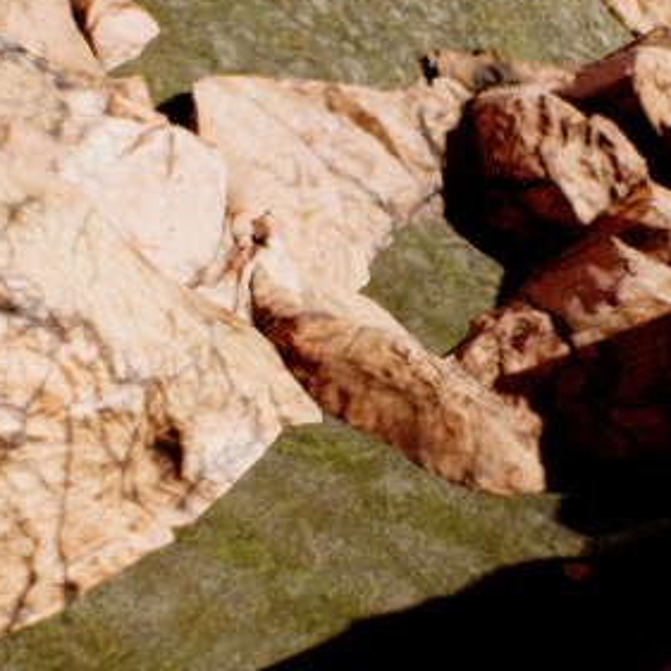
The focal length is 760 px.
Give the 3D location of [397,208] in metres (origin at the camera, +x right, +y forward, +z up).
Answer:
(2.09, 24.77, 4.04)

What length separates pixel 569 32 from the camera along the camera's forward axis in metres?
39.7

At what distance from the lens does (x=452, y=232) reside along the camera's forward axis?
2516cm

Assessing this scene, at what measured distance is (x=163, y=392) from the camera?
14396mm

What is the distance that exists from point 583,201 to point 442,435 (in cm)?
1113

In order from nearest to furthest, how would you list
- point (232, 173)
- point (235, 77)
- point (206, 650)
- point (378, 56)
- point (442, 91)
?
point (206, 650) < point (232, 173) < point (235, 77) < point (442, 91) < point (378, 56)

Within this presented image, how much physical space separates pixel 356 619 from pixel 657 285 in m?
12.0

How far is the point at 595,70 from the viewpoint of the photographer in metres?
28.3

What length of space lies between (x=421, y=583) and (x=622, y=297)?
31.6 feet

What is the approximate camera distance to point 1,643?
12.5 m

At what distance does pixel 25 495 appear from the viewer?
1211cm

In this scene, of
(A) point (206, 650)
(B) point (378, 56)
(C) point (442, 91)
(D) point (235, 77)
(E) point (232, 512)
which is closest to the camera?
(A) point (206, 650)

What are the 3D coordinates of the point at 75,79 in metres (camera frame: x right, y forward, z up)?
(-5.75, 18.07, 5.69)

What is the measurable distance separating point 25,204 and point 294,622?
8.31 meters

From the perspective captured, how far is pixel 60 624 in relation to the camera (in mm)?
12815

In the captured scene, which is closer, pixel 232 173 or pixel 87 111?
pixel 87 111

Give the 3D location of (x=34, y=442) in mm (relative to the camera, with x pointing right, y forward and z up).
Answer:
(-4468, 11931, -1645)

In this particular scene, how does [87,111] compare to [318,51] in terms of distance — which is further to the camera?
[318,51]

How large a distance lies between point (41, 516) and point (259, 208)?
10592 mm

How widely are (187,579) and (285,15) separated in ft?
74.5

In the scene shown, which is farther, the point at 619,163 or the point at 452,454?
the point at 619,163

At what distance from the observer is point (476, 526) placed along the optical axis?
50.8 feet

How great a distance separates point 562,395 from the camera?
18.7 metres
